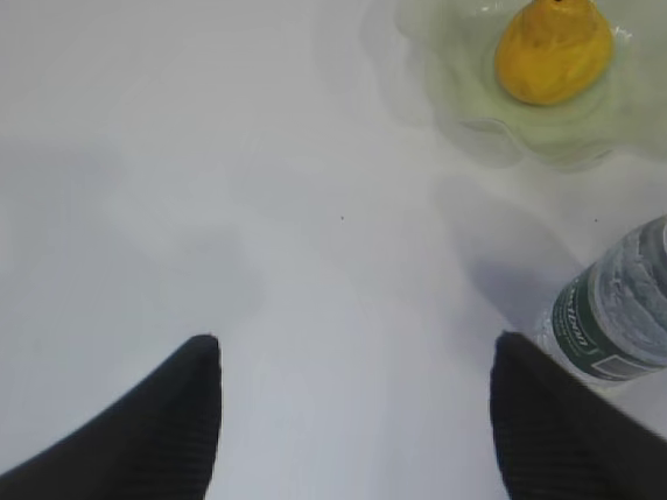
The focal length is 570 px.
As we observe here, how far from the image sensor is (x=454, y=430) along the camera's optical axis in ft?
1.06

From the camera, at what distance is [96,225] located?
0.38 metres

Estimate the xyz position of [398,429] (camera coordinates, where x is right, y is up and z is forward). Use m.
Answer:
(0.036, -0.100, 0.325)

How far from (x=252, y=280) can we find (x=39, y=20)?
0.27 m

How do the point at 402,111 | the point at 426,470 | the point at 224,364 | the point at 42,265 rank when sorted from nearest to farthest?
the point at 426,470 → the point at 224,364 → the point at 42,265 → the point at 402,111

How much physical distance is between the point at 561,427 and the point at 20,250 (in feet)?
1.21

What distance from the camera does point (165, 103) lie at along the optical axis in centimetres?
40.8

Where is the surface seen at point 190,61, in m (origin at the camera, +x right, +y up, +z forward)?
(-0.105, 0.139, 0.421)

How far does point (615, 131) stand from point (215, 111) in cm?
27.5

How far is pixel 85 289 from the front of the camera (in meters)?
0.36

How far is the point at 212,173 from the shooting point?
1.270ft

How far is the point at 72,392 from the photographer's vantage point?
340 millimetres

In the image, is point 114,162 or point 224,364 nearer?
point 224,364

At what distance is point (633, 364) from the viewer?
0.26 metres

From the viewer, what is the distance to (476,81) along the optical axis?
1.333 feet

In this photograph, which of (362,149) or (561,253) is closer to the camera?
(561,253)

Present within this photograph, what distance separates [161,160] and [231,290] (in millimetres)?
108

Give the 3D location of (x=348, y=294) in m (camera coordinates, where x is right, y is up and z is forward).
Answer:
(0.009, -0.027, 0.354)

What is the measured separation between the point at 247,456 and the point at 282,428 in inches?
0.92

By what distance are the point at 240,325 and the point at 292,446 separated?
7.6cm

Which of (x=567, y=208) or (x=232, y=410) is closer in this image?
(x=232, y=410)

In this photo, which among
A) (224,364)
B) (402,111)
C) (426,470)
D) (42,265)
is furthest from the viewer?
(402,111)

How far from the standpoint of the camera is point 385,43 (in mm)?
421
